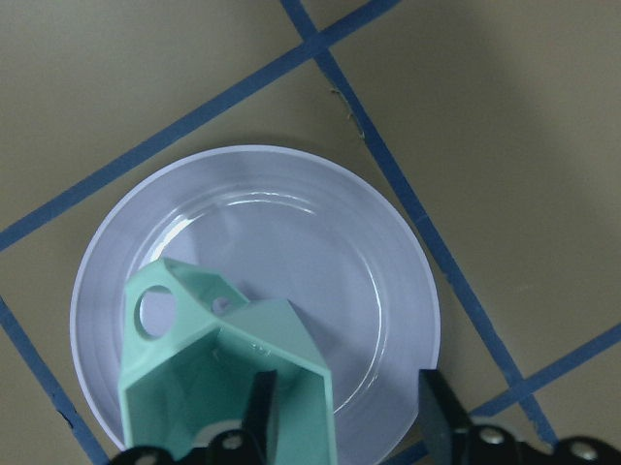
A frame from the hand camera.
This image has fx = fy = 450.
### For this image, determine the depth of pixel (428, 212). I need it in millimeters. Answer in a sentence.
Pixel (428, 212) is at a depth of 266 mm.

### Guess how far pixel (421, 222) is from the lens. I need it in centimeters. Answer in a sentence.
Along the camera's viewing axis, pixel (421, 222) is 26.5 cm out.

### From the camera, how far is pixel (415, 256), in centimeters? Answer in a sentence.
Relative to the camera, pixel (415, 256) sits at a depth of 24.7 cm.

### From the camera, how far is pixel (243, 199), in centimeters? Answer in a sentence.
The distance between the lens and pixel (243, 199) is 25.9 cm.

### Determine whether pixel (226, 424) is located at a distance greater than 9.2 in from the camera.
Nope.

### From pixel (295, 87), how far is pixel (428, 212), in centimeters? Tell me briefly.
Straight-line distance, pixel (295, 87) to pixel (428, 212): 10.7 cm.

